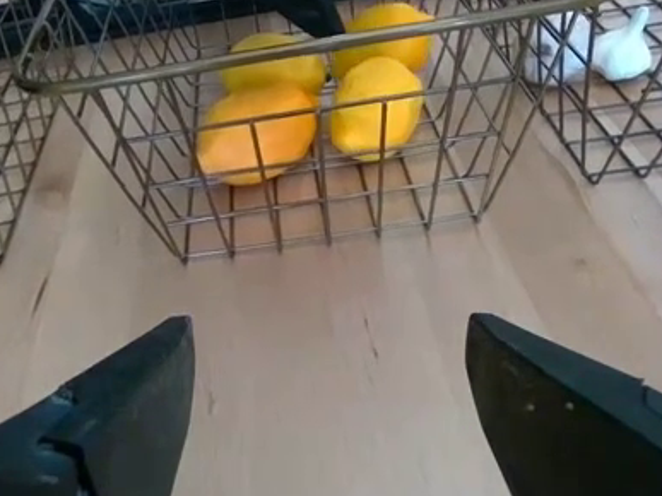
The arm brings its fingertips to the large yellow lemon at (377, 77) by translating the gripper 0.044m right, 0.035m up and 0.220m forward.
The arm brings its fingertips to the garlic bulb at (621, 50) by translating the gripper 0.200m right, 0.049m up and 0.263m forward.
